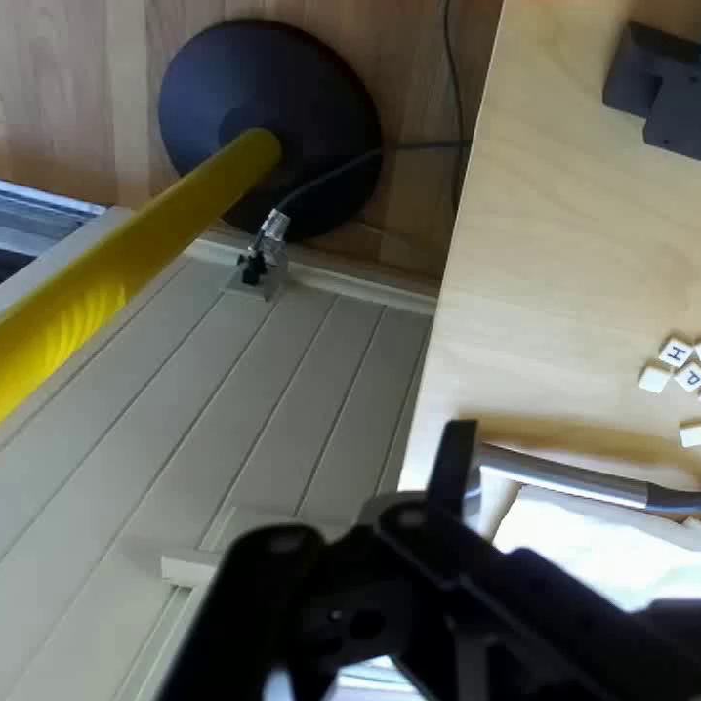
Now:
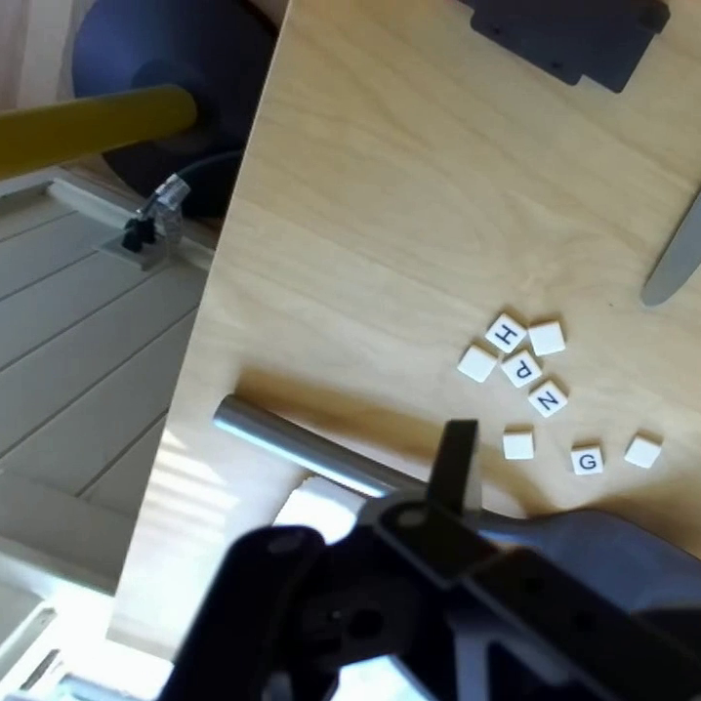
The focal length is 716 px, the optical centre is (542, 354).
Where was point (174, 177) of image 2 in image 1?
[274, 212]
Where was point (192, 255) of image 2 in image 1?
[302, 276]
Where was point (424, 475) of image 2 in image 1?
[615, 470]
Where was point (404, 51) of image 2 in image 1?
[572, 152]
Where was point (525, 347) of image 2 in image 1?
[693, 359]
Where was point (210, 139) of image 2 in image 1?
[296, 170]
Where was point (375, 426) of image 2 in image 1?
[571, 439]
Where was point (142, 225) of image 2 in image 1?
[254, 260]
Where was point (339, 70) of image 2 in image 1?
[519, 177]
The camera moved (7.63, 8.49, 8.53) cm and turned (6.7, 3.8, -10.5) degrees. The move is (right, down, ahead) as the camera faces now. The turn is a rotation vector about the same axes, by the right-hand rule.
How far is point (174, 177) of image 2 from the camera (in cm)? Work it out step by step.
Match in image 1: (274, 212)
Lens distortion: small
With the camera's turn undone = (274, 212) rotated by (-6.7, -3.8, 10.5) degrees = (248, 244)
Shift in x = 248 - 174 = 74 px
Pixels from centre = 248 - 542 = -294 px
Depth = (focal length · move right - pixels from centre · move ahead) / shift = (716 · 7.63 - (-294) · 8.53) / 74 = (5463.08 - (-2507.82)) / 74 = 7970.9 / 74 = 107.7 cm
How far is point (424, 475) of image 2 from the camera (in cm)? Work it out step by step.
Match in image 1: (615, 470)
Lens distortion: small
With the camera's turn undone = (615, 470) rotated by (-6.7, -3.8, 10.5) degrees = (538, 564)
Shift in x = 538 - 424 = 114 px
Pixels from centre = 538 - 542 = -4 px
Depth = (focal length · move right - pixels from centre · move ahead) / shift = (716 · 7.63 - (-4) · 8.53) / 114 = (5463.08 - (-34.12)) / 114 = 5497.2 / 114 = 48.2 cm
